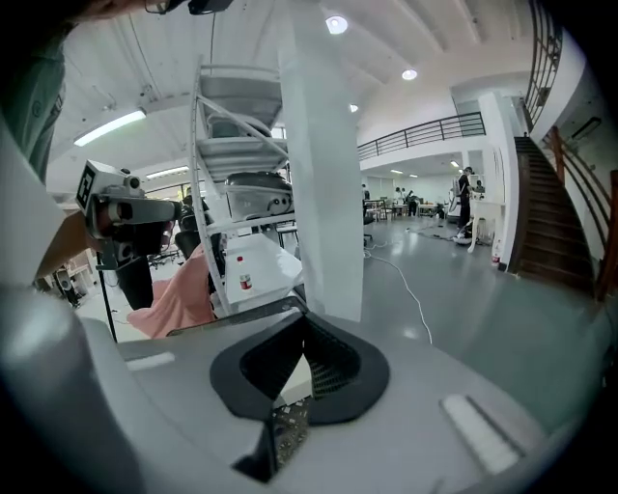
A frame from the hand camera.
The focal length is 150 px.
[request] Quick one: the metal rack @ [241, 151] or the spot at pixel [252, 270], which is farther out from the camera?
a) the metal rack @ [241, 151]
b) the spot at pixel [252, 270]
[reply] b
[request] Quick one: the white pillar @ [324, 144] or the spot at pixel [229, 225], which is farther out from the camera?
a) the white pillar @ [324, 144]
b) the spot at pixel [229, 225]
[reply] b
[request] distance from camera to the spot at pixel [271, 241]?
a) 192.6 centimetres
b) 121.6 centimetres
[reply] a
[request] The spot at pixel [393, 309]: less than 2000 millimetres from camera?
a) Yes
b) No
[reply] a
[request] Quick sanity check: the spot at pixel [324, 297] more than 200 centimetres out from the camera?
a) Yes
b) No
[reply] b
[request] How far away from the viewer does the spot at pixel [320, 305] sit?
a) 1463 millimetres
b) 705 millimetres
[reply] b
